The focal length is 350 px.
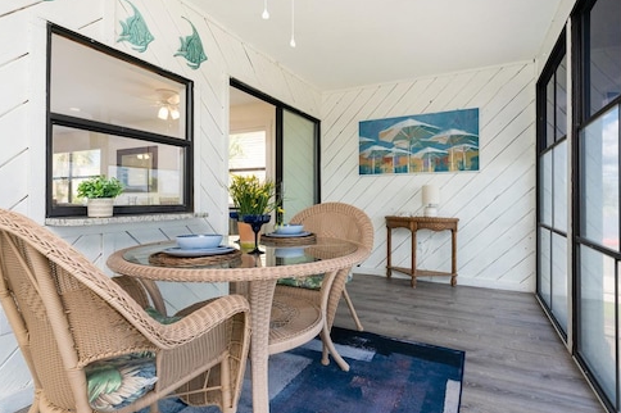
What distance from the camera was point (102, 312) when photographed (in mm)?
974

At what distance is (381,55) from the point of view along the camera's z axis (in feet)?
11.9

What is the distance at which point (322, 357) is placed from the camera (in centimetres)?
222

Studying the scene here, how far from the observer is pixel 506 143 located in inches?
154

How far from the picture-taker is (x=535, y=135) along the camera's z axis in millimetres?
3722

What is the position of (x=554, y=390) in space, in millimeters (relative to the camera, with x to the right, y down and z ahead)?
(1320, 989, 1895)

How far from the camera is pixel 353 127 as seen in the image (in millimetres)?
4767

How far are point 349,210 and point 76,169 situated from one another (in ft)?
5.63

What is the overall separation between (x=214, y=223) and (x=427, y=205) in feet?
8.56

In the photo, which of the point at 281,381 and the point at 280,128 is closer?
the point at 281,381

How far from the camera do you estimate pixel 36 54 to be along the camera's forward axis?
1.78 meters

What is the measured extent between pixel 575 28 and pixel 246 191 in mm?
2392

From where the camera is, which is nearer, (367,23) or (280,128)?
(367,23)

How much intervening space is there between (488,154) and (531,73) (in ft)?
3.19

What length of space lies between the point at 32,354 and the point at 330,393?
1338 mm

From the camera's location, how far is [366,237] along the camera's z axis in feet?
7.06

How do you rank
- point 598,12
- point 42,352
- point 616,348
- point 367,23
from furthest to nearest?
point 367,23 > point 598,12 > point 616,348 > point 42,352

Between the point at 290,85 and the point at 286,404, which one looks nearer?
the point at 286,404

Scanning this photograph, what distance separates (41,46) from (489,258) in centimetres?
438

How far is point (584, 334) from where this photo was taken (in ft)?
6.93

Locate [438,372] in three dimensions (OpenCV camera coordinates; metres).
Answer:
(0.76, 0.98, 2.09)

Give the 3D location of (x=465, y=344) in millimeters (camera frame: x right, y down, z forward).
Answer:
(1097, 972, 2482)

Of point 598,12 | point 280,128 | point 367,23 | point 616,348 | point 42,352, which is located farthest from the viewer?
point 280,128
